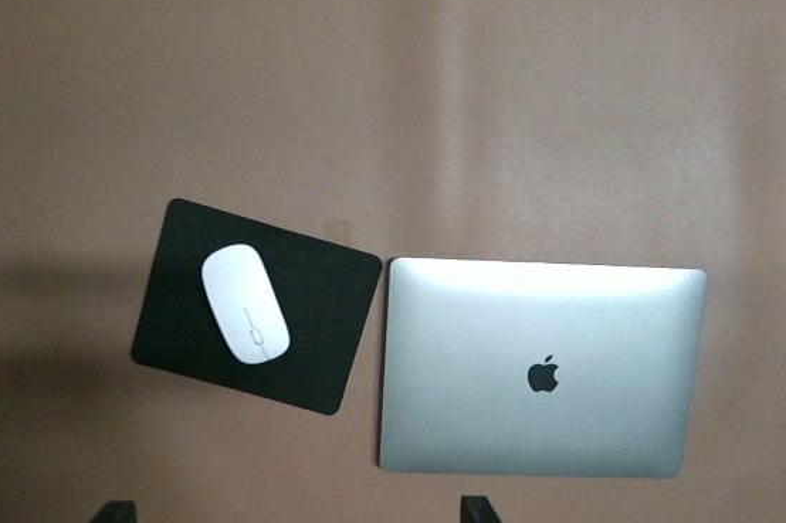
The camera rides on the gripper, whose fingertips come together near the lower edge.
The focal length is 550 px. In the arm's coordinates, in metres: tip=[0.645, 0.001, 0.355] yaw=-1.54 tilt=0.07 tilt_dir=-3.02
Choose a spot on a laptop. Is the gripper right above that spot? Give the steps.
Laptop: at (528, 367)
Where the gripper would land: (323, 307)
Offset right in the picture ≈ 0.195 m
Offset up in the picture ≈ -0.062 m
Picture right, in the arm's axes = (cos(yaw), sin(yaw)) = (cos(-1.54), sin(-1.54)) = (0.031, -1.000)
Picture up, in the arm's axes = (-sin(yaw), cos(yaw)) = (1.000, 0.031)
Move = offset right × picture right + offset up × picture up = 0.195 × (0.031, -1.000) + (-0.062) × (1.000, 0.031) = (-0.056, -0.197) m
Goal = tip + move = (0.645, 0.001) + (-0.056, -0.197) = (0.589, -0.196) m
Distance to move = √((-0.056)² + (-0.197)²) = 0.205 m
Lined up (within 0.02 m)? 0.205 ≥ 0.02, so no
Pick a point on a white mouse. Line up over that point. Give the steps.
White mouse: at (236, 281)
Where the gripper would land: (323, 307)
Offset right in the picture ≈ -0.078 m
Offset up in the picture ≈ 0.028 m
Picture right, in the arm's axes = (cos(yaw), sin(yaw)) = (cos(-1.54), sin(-1.54)) = (0.031, -1.000)
Picture up, in the arm's axes = (-sin(yaw), cos(yaw)) = (1.000, 0.031)
Move = offset right × picture right + offset up × picture up = -0.078 × (0.031, -1.000) + 0.028 × (1.000, 0.031) = (0.026, 0.079) m
Goal = tip + move = (0.645, 0.001) + (0.026, 0.079) = (0.671, 0.080) m
Distance to move = √(0.026² + 0.079²) = 0.083 m
Lined up to begin with (within 0.02 m)? 0.083 ≥ 0.02, so no
